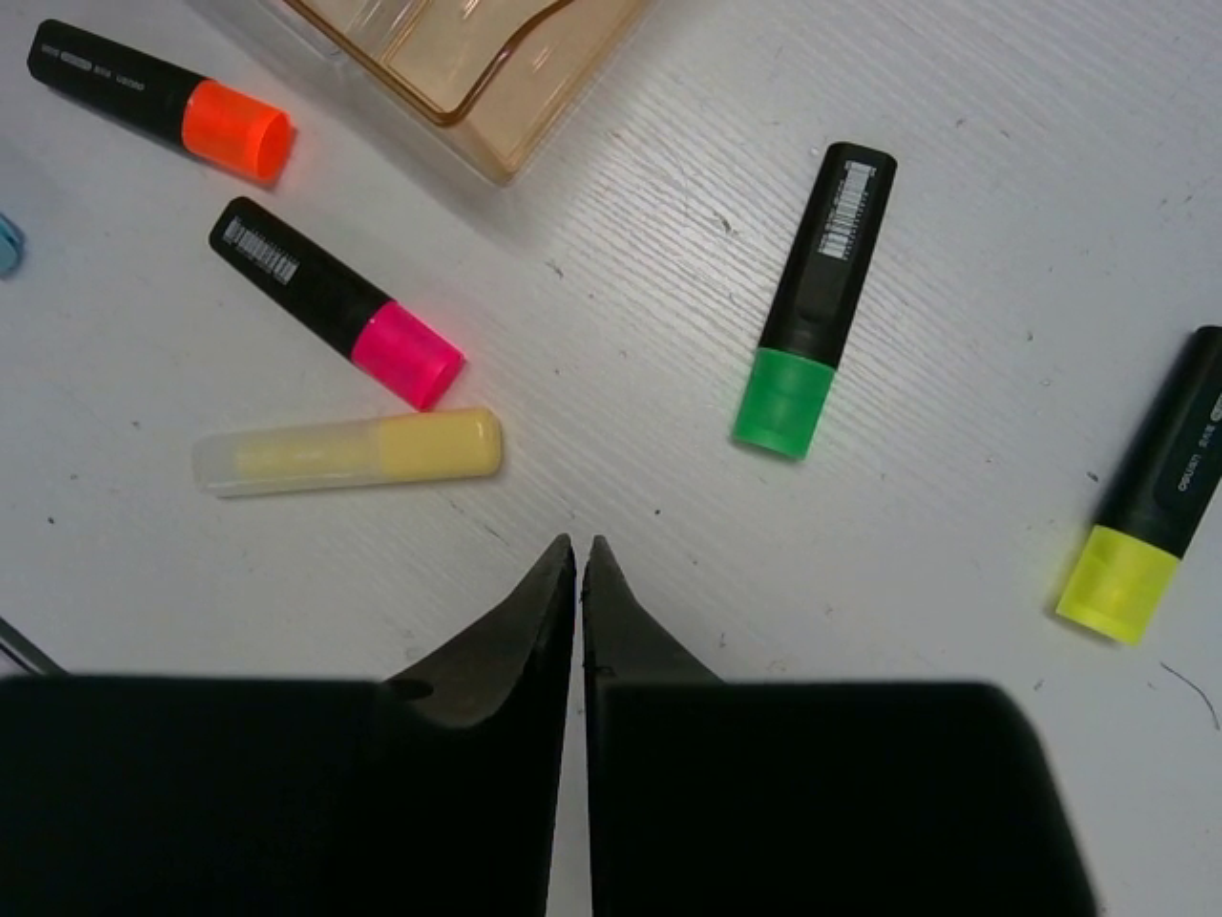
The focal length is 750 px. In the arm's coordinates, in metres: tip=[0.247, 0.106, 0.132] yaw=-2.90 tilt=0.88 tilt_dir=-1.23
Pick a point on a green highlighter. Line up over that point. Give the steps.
Green highlighter: at (812, 308)
Going straight down, the gripper lands at: (634, 511)
Gap right in the picture ~ 0.059 m
Gap up in the picture ~ 0.069 m
Picture right, in the arm's axes = (cos(yaw), sin(yaw)) = (cos(-2.90), sin(-2.90)) = (-0.971, -0.239)
Picture up, in the arm's axes = (-sin(yaw), cos(yaw)) = (0.239, -0.971)
Move = gap right * picture right + gap up * picture up = 0.059 * (-0.971, -0.239) + 0.069 * (0.239, -0.971) = (-0.041, -0.081) m
New position = tip + move = (0.247, 0.106) + (-0.041, -0.081) = (0.206, 0.025) m
Distance to move = sqrt((-0.041)**2 + (-0.081)**2) = 0.091 m
Lined up to begin with (within 0.02 m)? 0.091 >= 0.02, so no
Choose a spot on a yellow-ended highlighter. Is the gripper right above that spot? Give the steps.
Yellow-ended highlighter: at (1150, 488)
Going straight down, the gripper lands at: (634, 511)
Gap right in the picture ~ 0.166 m
Gap up in the picture ~ 0.012 m
Picture right, in the arm's axes = (cos(yaw), sin(yaw)) = (cos(-2.90), sin(-2.90)) = (-0.971, -0.239)
Picture up, in the arm's axes = (-sin(yaw), cos(yaw)) = (0.239, -0.971)
Move = gap right * picture right + gap up * picture up = 0.166 * (-0.971, -0.239) + 0.012 * (0.239, -0.971) = (-0.158, -0.051) m
New position = tip + move = (0.247, 0.106) + (-0.158, -0.051) = (0.089, 0.055) m
Distance to move = sqrt((-0.158)**2 + (-0.051)**2) = 0.166 m
Lined up (within 0.02 m)? 0.166 >= 0.02, so no
